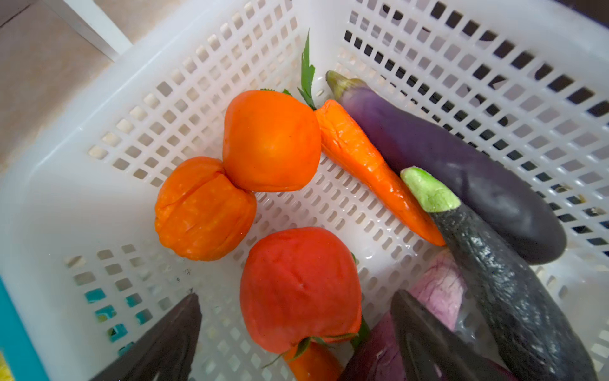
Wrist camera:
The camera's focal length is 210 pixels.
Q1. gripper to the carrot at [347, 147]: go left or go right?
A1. right

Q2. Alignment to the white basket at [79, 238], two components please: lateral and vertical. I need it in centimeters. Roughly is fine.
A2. 12 cm to the left and 1 cm up to line up with the white basket at [79, 238].

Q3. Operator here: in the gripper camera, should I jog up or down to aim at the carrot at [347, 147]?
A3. Head up to aim at the carrot at [347, 147].

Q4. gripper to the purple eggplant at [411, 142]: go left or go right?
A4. That's right.

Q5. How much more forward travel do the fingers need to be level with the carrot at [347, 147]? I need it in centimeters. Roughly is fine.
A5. Roughly 10 cm ahead of the tips.

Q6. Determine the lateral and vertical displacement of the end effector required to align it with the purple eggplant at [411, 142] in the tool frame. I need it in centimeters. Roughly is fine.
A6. The alignment correction needed for the purple eggplant at [411, 142] in the gripper frame is 9 cm to the right and 4 cm up.

